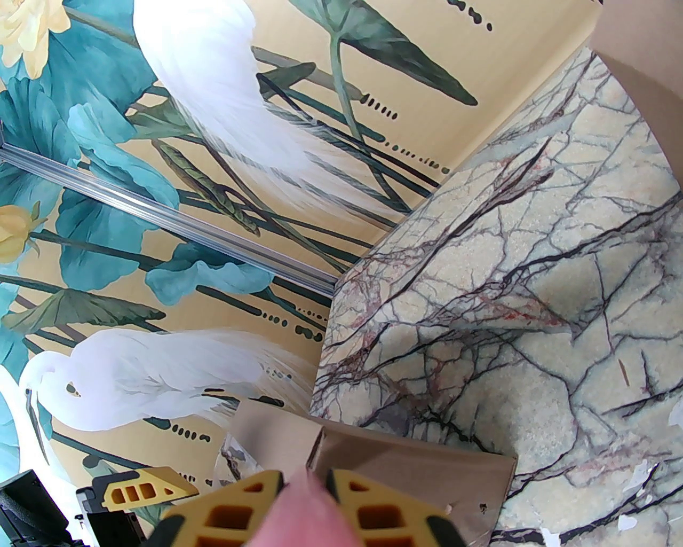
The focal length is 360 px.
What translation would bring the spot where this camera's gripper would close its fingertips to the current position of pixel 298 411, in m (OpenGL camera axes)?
(-0.020, -0.221, -0.600)

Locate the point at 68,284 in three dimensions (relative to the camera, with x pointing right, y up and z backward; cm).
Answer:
(-48.2, -1.6, -60.3)

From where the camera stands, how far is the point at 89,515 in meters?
0.16

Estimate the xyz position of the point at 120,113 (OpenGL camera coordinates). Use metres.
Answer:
(-0.329, 0.288, -0.516)

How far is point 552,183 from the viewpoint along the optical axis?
26.6cm

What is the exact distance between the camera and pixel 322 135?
498 millimetres

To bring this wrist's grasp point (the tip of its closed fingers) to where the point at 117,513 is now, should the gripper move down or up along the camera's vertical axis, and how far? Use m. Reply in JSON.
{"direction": "down", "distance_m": 0.124}

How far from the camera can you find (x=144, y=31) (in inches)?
14.79

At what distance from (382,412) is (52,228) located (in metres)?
0.74

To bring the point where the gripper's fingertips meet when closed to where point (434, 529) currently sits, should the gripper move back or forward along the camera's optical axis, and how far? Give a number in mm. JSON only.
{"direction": "back", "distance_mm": 36}

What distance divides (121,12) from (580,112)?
590 mm

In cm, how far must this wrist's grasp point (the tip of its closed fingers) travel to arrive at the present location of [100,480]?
18.3

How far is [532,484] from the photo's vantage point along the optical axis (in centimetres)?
17.6

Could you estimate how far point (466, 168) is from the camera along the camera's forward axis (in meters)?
0.43

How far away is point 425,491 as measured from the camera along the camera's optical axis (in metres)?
0.17

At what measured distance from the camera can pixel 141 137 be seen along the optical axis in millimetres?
562

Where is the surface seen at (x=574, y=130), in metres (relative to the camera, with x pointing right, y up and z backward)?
(0.259, 0.142, -0.244)

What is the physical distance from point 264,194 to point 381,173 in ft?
0.71

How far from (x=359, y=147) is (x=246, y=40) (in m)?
0.23

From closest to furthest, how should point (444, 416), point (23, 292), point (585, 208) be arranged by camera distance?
point (585, 208) → point (444, 416) → point (23, 292)

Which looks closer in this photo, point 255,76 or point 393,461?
point 393,461

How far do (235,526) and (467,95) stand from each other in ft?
1.57

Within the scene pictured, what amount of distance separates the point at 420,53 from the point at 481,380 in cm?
36.7

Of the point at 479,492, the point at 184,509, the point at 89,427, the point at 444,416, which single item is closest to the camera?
the point at 184,509

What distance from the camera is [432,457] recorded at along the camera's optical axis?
0.559 feet

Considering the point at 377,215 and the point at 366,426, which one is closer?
the point at 366,426
